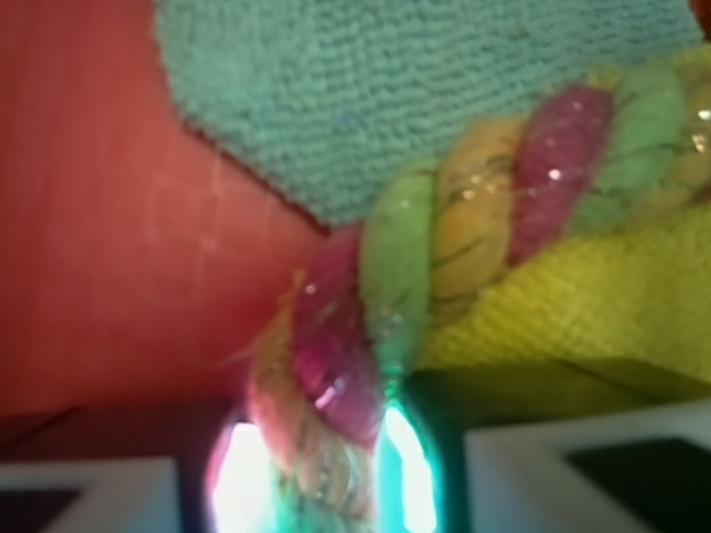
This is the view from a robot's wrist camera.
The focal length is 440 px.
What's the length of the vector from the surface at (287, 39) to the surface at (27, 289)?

2 in

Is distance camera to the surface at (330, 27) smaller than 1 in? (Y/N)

N

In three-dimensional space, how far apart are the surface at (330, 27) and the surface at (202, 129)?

1 in

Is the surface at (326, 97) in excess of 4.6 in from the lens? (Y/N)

N

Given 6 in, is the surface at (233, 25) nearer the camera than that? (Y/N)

Y

